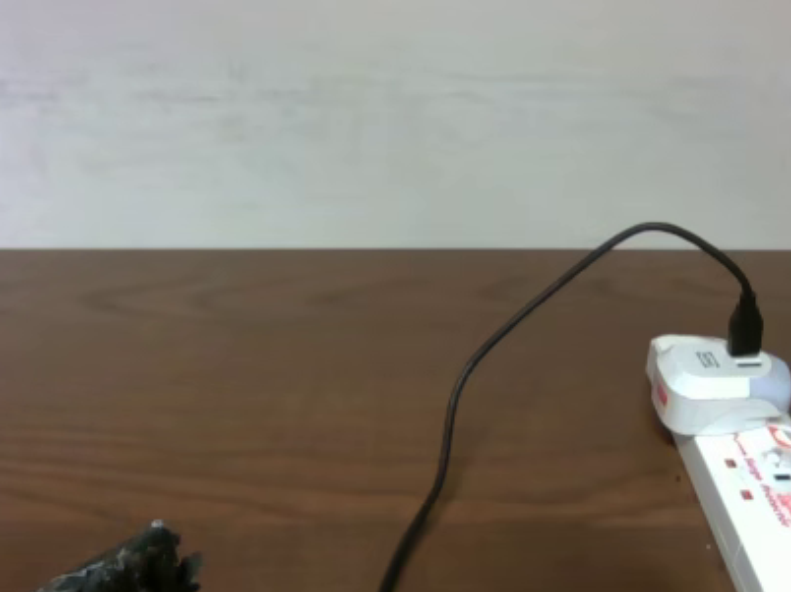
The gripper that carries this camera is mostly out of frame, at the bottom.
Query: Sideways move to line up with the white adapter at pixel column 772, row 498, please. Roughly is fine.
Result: 0.13m right.
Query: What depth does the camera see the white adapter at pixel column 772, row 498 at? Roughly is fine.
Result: 0.30m.
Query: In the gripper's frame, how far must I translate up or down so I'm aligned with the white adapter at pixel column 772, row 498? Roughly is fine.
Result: 0.12m down.
